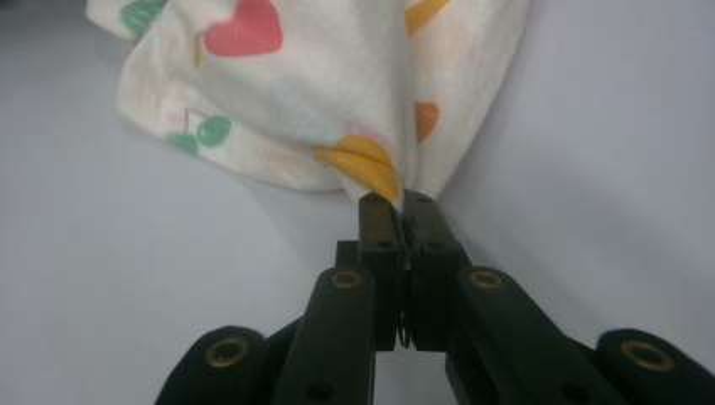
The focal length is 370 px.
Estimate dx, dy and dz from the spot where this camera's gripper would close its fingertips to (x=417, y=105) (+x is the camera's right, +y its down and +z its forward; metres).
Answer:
(0.013, -0.042, 0.021)

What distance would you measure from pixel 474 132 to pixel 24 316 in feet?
0.60

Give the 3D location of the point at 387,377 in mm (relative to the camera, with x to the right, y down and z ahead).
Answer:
(10, 57, 120)

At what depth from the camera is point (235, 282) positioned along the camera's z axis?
135 millimetres

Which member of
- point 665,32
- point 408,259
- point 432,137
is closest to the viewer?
point 408,259

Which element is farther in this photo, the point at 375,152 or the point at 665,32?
the point at 665,32

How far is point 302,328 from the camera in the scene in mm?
58

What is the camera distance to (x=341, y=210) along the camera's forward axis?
0.460ft

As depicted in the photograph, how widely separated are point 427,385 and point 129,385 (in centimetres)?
10.1

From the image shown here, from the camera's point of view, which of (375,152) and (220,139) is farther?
(220,139)

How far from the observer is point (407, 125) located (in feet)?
0.38

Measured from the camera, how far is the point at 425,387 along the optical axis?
118 mm

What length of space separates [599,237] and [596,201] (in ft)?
0.04

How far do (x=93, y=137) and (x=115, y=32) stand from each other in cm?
5.7

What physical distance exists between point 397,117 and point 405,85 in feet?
0.04

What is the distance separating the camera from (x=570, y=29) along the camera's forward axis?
162mm

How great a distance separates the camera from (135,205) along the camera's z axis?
0.489ft

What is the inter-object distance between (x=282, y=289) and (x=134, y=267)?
0.06 metres

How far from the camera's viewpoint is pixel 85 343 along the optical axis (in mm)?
131

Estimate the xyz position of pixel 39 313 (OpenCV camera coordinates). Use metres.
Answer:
(-0.120, 0.042, 0.137)

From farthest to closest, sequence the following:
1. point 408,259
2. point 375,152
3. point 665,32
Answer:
point 665,32, point 375,152, point 408,259

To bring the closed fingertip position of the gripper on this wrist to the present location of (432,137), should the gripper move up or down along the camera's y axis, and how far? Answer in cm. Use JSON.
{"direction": "up", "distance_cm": 2.9}

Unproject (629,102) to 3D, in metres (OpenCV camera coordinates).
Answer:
(0.110, -0.040, 0.146)

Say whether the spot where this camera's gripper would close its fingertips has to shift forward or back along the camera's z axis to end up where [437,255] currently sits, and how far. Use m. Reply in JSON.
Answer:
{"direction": "back", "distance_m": 0.037}

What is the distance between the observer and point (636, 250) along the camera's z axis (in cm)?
12.6

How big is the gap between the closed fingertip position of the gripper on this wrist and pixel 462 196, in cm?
4.1
